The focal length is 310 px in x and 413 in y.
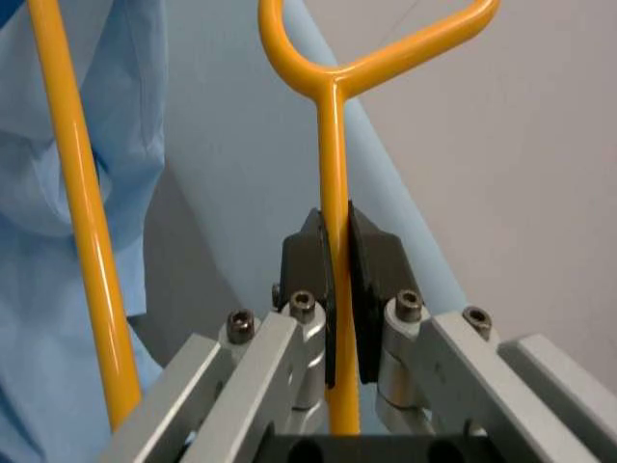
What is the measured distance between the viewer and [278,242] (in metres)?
0.626

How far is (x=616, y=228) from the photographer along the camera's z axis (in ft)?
1.911

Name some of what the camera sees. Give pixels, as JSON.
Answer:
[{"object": "yellow plastic clothes hanger", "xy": [333, 145]}, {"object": "light blue cloth shirt", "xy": [58, 174]}]

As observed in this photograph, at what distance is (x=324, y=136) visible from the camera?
0.429ft

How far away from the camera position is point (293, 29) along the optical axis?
621mm

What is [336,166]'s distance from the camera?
129mm

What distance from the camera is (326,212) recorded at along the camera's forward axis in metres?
0.127

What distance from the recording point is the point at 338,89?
132 millimetres

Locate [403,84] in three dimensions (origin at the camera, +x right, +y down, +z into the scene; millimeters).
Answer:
(212, -243, 678)

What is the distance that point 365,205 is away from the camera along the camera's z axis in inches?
22.67
